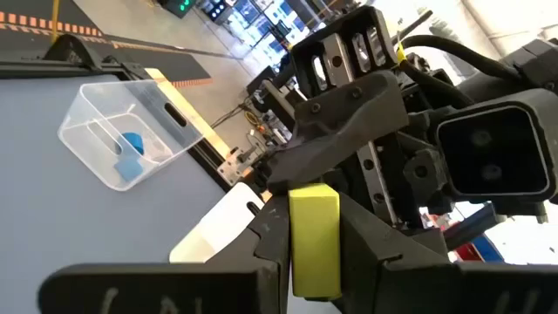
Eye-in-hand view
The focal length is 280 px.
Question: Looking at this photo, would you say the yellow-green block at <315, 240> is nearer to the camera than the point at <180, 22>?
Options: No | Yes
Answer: Yes

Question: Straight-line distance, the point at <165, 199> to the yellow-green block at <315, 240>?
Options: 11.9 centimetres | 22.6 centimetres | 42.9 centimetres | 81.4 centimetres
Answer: 42.9 centimetres

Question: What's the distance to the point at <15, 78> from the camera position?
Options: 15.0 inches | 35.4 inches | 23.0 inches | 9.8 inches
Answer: 15.0 inches

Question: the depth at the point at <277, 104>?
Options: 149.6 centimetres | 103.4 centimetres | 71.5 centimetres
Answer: 103.4 centimetres

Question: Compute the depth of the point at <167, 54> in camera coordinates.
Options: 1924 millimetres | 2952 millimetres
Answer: 2952 millimetres

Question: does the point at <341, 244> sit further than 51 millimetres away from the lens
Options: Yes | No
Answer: Yes

